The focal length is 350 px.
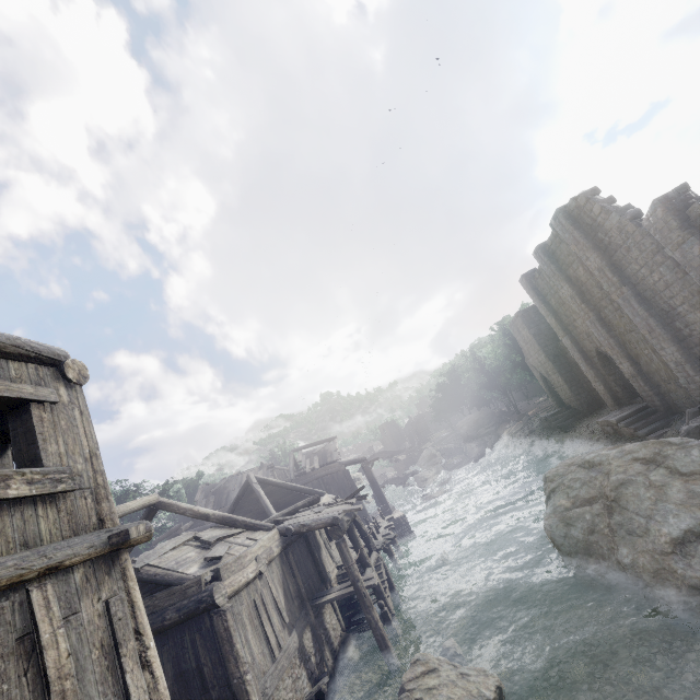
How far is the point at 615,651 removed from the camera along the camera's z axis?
893 cm

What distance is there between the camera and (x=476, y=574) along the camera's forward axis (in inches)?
635

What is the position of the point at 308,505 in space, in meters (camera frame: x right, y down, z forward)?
(-2.09, 7.94, 17.83)

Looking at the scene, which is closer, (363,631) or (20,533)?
(20,533)

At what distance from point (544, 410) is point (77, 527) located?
46622 millimetres

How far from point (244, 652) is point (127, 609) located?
19.4 ft

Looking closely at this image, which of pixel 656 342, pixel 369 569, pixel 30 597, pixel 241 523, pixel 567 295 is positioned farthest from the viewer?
pixel 567 295

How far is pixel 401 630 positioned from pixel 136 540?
13814 mm

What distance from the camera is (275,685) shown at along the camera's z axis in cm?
923

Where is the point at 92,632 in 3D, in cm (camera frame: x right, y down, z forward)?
(-284, 312, 386)

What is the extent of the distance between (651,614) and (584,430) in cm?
2130

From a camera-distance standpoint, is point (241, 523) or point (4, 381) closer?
point (4, 381)

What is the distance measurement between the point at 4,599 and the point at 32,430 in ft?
6.12

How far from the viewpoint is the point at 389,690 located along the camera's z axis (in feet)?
36.4

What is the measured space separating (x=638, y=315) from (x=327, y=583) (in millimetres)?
20215

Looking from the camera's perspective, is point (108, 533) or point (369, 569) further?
point (369, 569)

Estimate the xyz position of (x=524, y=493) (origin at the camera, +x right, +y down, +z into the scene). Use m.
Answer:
(11.78, 9.71, 23.62)

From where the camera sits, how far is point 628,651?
873 centimetres

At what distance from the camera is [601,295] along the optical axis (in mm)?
20984

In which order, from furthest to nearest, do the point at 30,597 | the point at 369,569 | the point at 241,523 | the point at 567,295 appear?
the point at 567,295
the point at 369,569
the point at 241,523
the point at 30,597

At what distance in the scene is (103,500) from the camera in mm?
4730

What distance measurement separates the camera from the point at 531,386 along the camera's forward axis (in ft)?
236

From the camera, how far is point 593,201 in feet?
58.1
